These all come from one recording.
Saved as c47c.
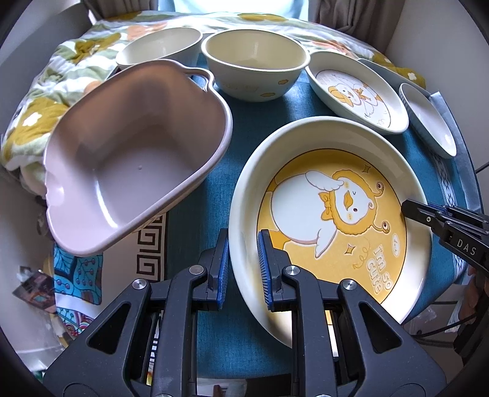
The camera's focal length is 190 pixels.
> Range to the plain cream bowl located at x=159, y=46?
The plain cream bowl located at x=159, y=46 is at a depth of 19.4 cm.
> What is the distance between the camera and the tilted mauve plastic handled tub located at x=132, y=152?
Seen from the camera, the tilted mauve plastic handled tub located at x=132, y=152 lies at a depth of 15.9 cm.
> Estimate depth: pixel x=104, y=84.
Pixel x=104, y=84 is at a depth of 12.0 cm.
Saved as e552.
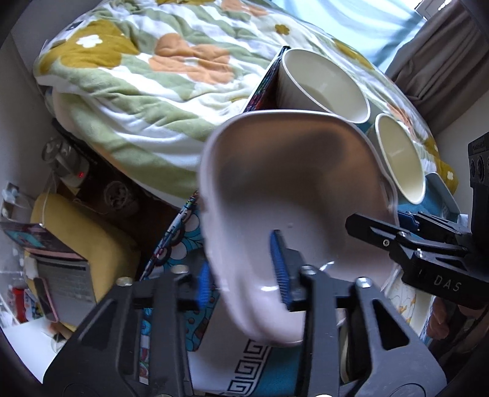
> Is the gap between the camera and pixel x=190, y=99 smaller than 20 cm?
No.
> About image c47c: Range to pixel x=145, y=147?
By my estimate, pixel x=145, y=147 is 16.1 cm from the camera.
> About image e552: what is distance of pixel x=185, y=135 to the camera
The camera sees pixel x=185, y=135 at a depth of 32.8 cm.
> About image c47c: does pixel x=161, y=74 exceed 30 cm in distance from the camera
No.
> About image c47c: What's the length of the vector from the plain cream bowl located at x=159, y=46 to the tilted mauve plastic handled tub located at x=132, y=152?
The distance of the plain cream bowl located at x=159, y=46 from the tilted mauve plastic handled tub located at x=132, y=152 is about 17.4 cm.
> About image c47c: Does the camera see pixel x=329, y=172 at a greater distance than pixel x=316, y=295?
Yes.
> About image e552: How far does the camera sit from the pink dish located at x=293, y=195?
The range from the camera to the pink dish located at x=293, y=195 is 16.5 cm.
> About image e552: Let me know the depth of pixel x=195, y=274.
Pixel x=195, y=274 lies at roughly 7.6 cm from the camera.
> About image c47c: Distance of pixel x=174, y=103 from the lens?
From where the picture was taken, pixel x=174, y=103 is about 14.9 cm away.
